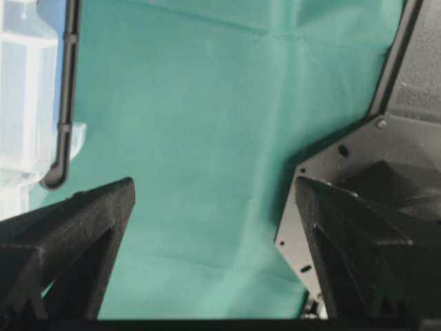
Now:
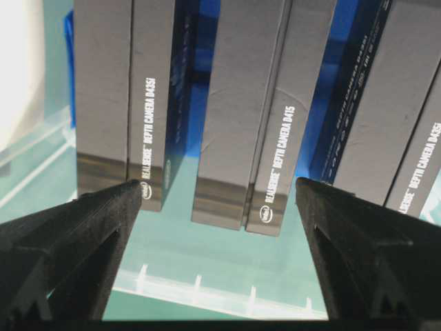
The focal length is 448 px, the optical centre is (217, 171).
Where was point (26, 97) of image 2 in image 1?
out of view
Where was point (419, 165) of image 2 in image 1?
out of view
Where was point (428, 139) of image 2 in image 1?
out of view
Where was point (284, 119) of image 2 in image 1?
out of view
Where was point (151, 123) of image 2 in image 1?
out of view
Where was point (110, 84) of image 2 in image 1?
out of view
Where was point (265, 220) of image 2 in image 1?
out of view
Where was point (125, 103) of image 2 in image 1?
out of view
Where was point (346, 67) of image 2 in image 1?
out of view
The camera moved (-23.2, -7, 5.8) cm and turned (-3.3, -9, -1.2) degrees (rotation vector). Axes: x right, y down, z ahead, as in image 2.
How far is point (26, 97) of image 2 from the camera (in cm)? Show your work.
Same point in image 1: out of view, so can't triangulate
Depth ≈ 27.5 cm
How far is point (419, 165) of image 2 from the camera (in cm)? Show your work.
Same point in image 1: out of view, so can't triangulate
Depth ≈ 23.6 cm
